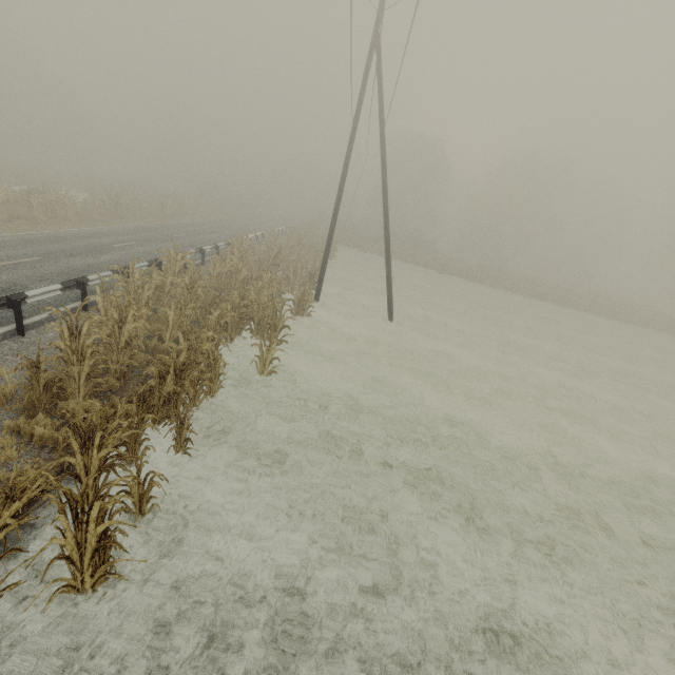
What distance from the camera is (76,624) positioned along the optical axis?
378 centimetres

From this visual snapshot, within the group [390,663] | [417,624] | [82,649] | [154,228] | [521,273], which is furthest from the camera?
[521,273]

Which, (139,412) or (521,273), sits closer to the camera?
(139,412)

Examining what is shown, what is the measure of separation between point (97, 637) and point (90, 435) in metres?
2.21

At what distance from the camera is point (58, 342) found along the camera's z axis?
5.57 metres

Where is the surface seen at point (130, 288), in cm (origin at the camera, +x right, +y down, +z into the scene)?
(-518, -123, 844)

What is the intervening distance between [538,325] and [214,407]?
79.7 feet

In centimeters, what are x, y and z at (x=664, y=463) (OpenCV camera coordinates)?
(989, 381, 1020)

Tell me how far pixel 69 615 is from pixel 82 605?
0.43ft

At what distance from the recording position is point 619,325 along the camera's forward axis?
102 feet

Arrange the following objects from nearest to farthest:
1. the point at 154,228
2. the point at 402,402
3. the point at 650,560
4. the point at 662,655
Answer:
1. the point at 662,655
2. the point at 650,560
3. the point at 402,402
4. the point at 154,228

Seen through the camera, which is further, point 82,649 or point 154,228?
point 154,228

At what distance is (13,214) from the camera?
17.9 meters

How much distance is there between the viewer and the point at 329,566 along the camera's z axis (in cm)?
505

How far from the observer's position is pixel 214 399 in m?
8.15

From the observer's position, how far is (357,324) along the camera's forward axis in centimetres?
1614

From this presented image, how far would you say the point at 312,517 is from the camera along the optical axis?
5773mm

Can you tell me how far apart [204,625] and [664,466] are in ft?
42.0

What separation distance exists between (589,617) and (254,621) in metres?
5.13

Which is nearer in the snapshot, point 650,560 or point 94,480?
point 94,480
